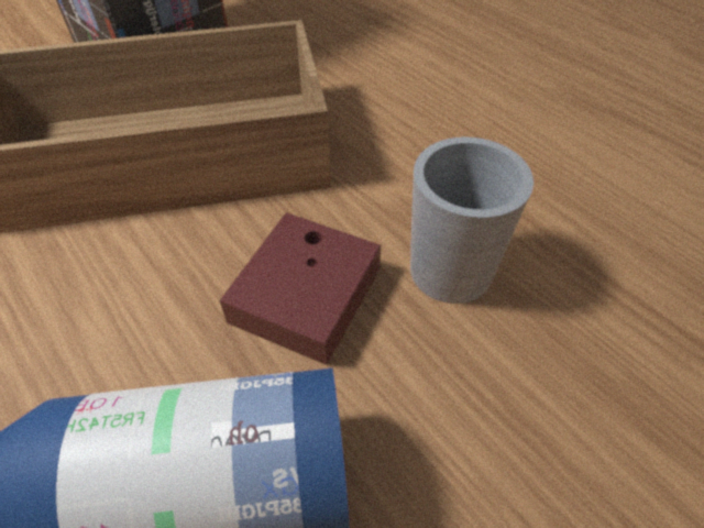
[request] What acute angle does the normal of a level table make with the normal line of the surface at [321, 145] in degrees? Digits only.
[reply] 90
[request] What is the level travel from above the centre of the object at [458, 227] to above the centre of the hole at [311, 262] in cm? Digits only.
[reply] 7.4
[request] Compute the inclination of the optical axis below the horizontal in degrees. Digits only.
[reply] 51
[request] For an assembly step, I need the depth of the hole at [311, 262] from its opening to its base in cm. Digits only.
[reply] 0.4
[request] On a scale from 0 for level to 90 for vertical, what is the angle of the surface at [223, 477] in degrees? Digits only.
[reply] 29
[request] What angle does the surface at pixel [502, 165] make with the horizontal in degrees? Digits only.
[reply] 87
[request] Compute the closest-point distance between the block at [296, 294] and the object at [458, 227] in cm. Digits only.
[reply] 1.5
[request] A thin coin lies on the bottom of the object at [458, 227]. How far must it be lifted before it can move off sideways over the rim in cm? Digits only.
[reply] 6.6
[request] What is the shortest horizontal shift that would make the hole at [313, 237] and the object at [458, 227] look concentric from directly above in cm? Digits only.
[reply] 7.4
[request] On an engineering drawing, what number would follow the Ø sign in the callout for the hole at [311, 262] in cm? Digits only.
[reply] 0.5
